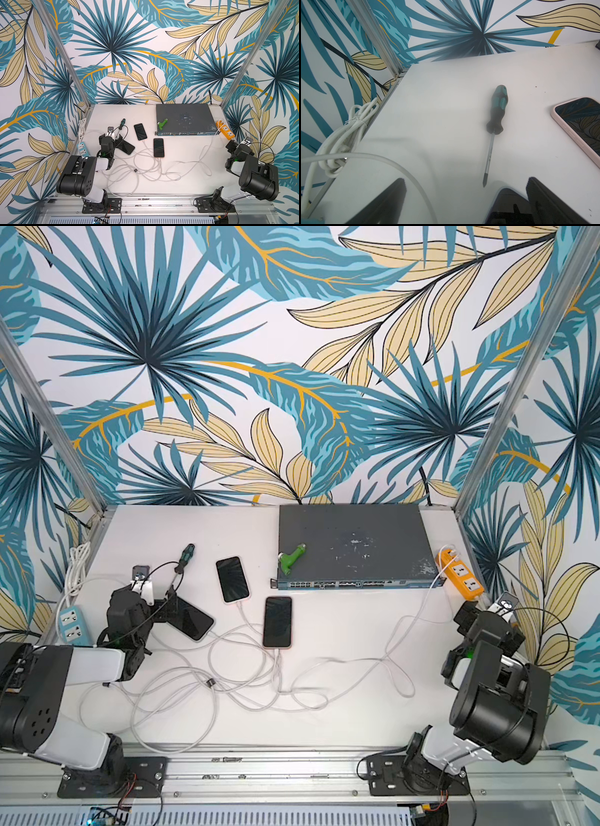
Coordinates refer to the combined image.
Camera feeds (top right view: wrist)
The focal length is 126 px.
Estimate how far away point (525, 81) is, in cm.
27.9
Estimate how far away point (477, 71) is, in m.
0.340
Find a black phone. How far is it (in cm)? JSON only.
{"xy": [509, 203], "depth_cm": 13.7}
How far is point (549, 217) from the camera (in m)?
0.071
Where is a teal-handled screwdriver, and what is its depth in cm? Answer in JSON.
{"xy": [497, 108], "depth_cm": 20.9}
